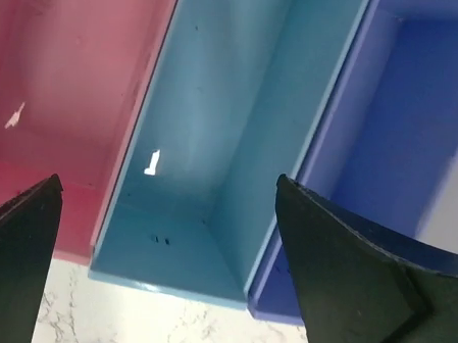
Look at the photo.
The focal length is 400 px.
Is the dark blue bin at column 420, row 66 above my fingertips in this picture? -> Yes.
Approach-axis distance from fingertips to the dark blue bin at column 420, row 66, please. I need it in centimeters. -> I'd say 8.5 centimetres.
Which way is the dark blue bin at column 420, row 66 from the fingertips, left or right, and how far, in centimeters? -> 13.8 centimetres to the right to line up with the dark blue bin at column 420, row 66.
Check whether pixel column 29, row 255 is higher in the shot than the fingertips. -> No.
